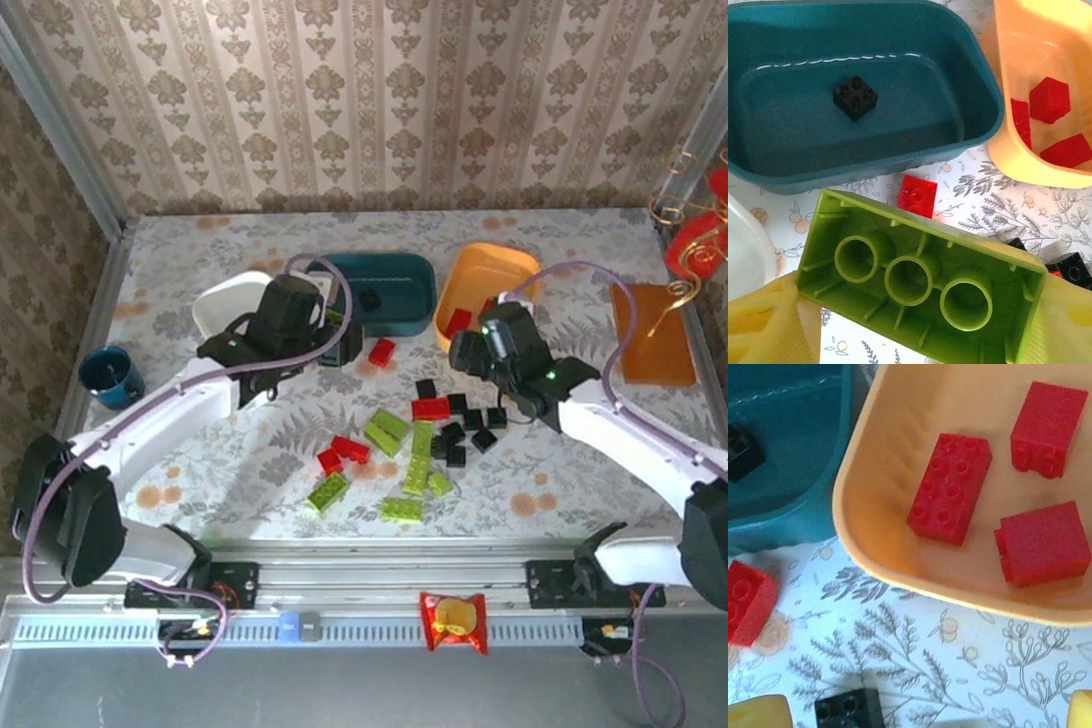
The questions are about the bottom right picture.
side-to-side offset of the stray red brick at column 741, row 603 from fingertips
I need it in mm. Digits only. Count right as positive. -117
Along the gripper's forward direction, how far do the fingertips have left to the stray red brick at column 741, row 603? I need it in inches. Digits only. 6.0
